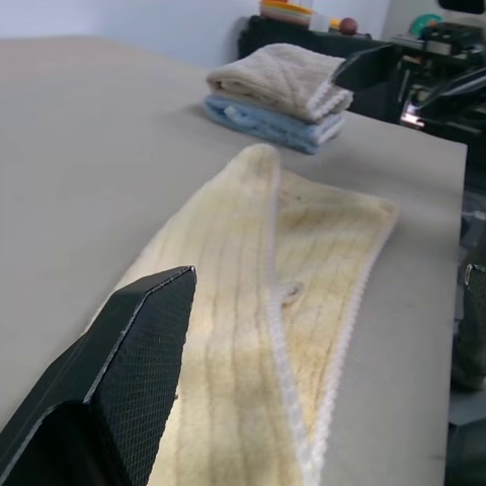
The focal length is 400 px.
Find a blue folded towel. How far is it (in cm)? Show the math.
Location: (266, 120)
Endpoints: (207, 114), (335, 135)
Size in the image = √((335 − 207)² + (135 − 114)²) = 130 px
Actual size ≈ 16.8 cm
Distance = focal length × actual size / size in the image = 400 × 16.8 / 130 = 51.7 cm
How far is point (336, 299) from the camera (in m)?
0.26
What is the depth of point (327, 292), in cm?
25.8
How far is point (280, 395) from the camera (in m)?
0.19
